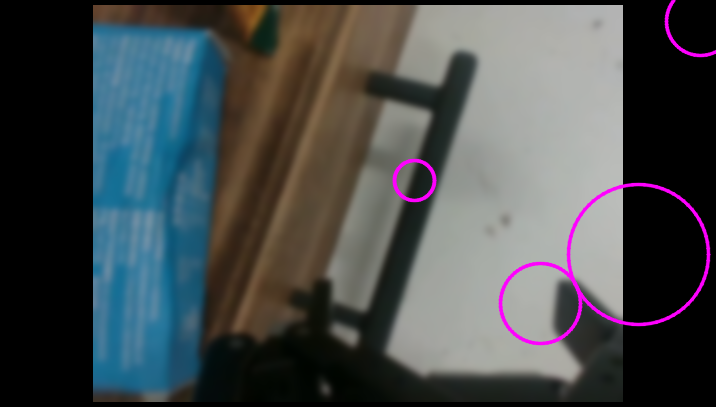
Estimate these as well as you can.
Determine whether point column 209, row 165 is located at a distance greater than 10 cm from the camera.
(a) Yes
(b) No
(a) Yes
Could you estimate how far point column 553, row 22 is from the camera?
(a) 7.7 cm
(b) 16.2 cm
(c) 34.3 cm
(c) 34.3 cm
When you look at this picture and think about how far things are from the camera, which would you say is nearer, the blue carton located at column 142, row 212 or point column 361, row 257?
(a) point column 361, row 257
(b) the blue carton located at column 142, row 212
(b) the blue carton located at column 142, row 212
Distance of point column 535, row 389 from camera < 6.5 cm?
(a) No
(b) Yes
(a) No
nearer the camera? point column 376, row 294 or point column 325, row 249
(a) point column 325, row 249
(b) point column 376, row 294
(b) point column 376, row 294
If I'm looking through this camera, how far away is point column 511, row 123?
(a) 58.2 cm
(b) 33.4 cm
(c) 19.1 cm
(b) 33.4 cm
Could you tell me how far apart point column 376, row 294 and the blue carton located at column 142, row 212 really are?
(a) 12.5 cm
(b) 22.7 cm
(a) 12.5 cm
